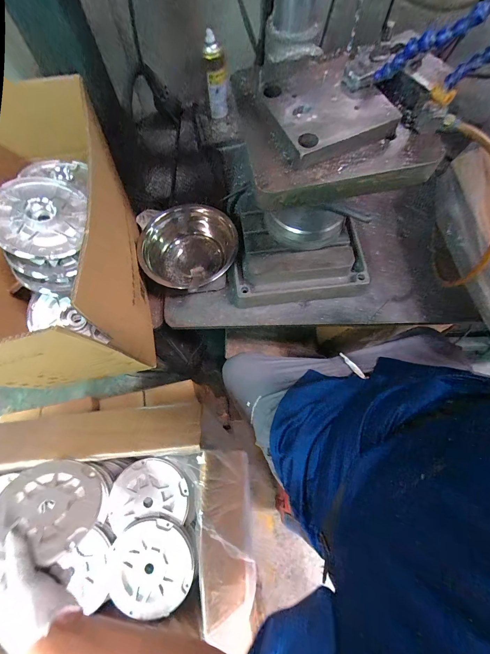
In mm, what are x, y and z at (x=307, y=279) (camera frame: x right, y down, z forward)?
(141, -104, 640)

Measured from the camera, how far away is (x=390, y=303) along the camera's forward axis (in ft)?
2.174

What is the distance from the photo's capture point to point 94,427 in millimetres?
518

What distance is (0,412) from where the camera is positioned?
4.001ft

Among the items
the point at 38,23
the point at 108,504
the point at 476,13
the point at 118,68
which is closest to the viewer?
the point at 476,13

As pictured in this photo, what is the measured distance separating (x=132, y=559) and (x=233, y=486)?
0.196 metres

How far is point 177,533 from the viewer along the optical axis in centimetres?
44.3

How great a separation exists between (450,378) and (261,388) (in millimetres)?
335

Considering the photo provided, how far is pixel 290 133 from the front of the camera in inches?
15.40

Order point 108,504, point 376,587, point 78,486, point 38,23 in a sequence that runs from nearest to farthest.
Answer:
point 376,587
point 78,486
point 108,504
point 38,23

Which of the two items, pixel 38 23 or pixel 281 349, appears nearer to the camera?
pixel 38 23

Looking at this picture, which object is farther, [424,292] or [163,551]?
[424,292]

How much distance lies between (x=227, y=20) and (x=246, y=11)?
11.5 cm

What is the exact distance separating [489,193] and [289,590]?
4.267ft

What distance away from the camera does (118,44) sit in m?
0.908

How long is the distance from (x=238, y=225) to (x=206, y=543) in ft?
2.108

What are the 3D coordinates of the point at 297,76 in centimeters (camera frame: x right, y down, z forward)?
(7.6, -36.2, 42.9)

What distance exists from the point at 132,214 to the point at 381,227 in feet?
2.034

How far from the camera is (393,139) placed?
0.404 metres

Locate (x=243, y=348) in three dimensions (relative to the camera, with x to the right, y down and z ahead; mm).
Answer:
(-7, 78, 937)

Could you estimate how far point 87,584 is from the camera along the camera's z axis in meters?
0.425

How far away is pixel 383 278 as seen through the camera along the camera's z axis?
2.272 feet

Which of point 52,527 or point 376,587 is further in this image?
point 52,527
